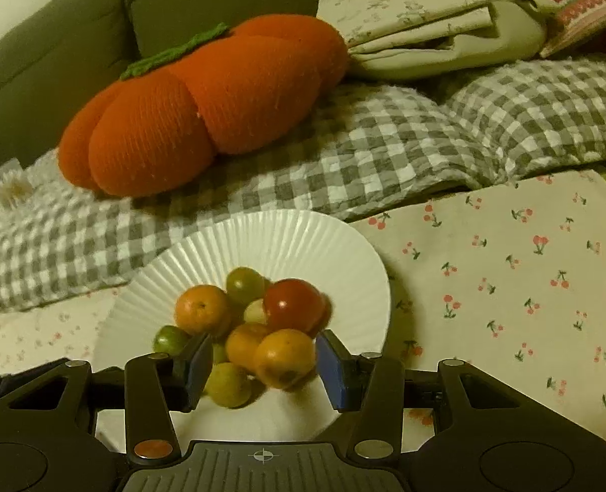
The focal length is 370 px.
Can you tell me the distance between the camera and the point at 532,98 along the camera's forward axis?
31.3 cm

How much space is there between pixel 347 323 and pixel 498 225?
0.145 m

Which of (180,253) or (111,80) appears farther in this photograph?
(111,80)

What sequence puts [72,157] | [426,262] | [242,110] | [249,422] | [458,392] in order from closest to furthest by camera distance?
[458,392] < [249,422] < [426,262] < [242,110] < [72,157]

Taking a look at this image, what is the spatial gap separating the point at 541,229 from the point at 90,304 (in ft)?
1.388

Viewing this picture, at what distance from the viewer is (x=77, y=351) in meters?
0.298

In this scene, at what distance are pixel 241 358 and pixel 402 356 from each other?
99 millimetres

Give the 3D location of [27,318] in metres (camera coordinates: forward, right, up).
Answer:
(0.369, -0.338, -0.090)

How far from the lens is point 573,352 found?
177 millimetres

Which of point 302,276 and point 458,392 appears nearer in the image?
point 458,392

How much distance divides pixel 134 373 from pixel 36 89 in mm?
1020

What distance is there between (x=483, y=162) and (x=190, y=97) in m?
0.265

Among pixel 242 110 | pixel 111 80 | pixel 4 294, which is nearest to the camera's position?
pixel 242 110

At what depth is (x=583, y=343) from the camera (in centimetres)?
17.8

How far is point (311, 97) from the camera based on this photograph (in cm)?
32.7

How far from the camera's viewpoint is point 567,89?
0.307m

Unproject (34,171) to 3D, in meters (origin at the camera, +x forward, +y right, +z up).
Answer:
(0.684, -0.604, 0.174)

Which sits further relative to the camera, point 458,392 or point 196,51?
point 196,51

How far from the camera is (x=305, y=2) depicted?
638 millimetres

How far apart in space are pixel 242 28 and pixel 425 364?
1.228 ft

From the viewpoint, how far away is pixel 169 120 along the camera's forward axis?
0.300 metres

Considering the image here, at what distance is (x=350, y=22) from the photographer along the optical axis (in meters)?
0.469

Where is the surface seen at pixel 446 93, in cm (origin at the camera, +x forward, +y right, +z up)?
(45.0, 19.5, 20.2)
